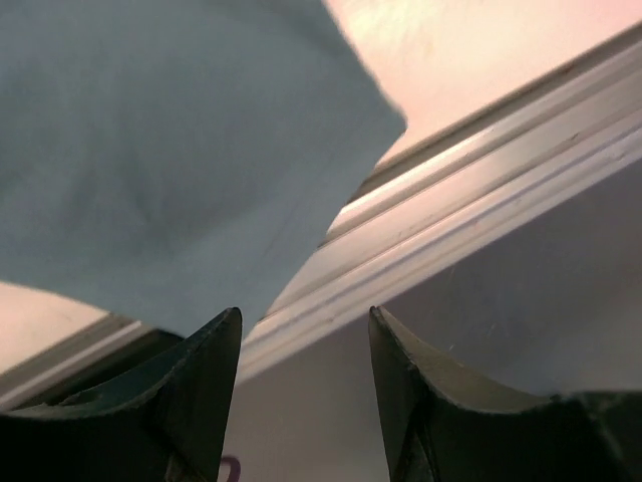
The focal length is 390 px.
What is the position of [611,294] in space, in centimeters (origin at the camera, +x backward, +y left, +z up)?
(-38.5, -28.3, -5.0)

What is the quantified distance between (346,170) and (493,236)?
13.4 centimetres

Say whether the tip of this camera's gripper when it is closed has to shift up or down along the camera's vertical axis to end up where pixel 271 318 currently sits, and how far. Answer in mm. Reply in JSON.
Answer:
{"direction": "down", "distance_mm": 26}

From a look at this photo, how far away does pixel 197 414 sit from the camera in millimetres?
91

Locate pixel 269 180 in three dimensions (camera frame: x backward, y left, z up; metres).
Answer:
(-0.215, 0.032, 0.035)

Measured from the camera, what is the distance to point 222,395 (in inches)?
4.54

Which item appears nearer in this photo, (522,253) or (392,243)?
(392,243)

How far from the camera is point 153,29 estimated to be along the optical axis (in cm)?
16.4

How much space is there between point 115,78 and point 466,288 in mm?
272

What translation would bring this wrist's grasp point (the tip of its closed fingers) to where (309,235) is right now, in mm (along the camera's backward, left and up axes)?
(-91, 3, 30)

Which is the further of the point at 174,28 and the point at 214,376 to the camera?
the point at 174,28

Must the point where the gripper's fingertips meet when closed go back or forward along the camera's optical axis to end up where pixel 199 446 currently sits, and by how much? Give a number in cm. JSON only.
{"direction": "back", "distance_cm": 5.5}

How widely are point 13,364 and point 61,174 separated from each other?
0.414ft

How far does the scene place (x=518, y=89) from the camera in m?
0.233

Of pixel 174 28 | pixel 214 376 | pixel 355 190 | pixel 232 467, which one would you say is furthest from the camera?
pixel 232 467

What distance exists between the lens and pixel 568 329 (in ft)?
1.295

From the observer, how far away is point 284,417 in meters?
0.328

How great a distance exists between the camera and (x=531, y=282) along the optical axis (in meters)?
0.335

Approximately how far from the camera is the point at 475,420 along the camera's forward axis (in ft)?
0.158

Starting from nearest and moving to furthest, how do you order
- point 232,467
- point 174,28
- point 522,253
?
1. point 174,28
2. point 522,253
3. point 232,467

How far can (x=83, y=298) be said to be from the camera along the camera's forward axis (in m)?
0.219

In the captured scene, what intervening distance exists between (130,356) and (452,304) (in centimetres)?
23.8

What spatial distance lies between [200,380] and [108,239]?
0.474 ft

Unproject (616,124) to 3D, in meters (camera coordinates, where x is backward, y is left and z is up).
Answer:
(-0.269, -0.201, 0.084)

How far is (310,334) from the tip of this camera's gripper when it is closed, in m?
0.140

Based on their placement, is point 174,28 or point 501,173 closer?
point 174,28

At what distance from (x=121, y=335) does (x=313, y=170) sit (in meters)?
0.154
